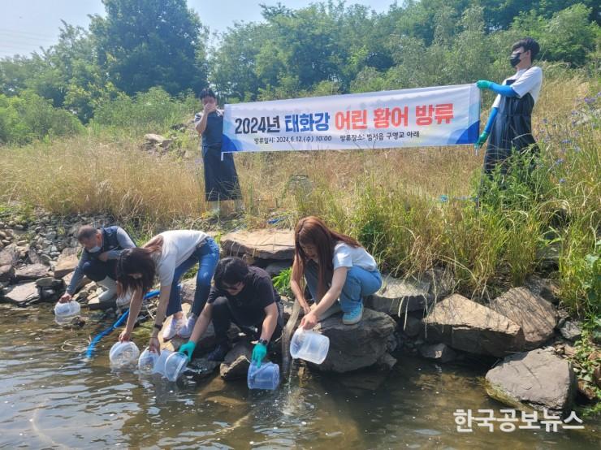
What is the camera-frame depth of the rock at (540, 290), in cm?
414.1
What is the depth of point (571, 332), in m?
3.836
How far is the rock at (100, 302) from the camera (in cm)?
566.0
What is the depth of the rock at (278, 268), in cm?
518.8
